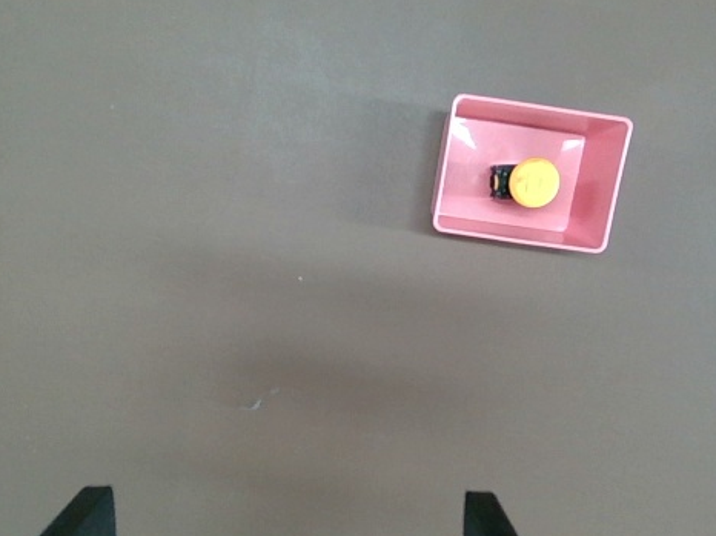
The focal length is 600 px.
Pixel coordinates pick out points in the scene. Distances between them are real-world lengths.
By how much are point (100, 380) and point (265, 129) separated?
29.1cm

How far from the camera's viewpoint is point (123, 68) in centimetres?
52.4

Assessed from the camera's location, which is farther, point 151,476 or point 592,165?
point 151,476

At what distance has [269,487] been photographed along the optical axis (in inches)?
23.36

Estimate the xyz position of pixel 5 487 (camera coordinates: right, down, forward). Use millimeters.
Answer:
(-363, 226, 585)

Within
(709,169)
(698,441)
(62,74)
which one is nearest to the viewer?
(62,74)

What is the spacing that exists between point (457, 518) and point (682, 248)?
345 mm

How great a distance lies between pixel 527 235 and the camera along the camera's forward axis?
1.741ft

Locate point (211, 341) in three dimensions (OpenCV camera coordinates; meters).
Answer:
(-0.142, 0.071, 0.567)

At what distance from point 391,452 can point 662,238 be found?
33.0cm

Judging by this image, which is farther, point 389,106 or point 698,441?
point 698,441

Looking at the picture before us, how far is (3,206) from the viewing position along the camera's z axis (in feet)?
1.770

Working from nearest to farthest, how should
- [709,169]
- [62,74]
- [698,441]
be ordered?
[62,74]
[709,169]
[698,441]

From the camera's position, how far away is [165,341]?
0.565 metres

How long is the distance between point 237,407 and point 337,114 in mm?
296

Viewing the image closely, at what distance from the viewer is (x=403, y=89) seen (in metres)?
0.537

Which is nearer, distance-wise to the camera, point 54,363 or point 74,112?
point 74,112

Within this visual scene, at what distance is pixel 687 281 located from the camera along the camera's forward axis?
1.880 feet

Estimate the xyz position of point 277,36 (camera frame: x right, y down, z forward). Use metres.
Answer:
(-0.071, -0.203, 0.525)

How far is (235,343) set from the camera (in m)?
0.568

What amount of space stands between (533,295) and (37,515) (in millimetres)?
550

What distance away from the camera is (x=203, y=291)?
21.99 inches

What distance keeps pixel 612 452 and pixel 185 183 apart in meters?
0.494
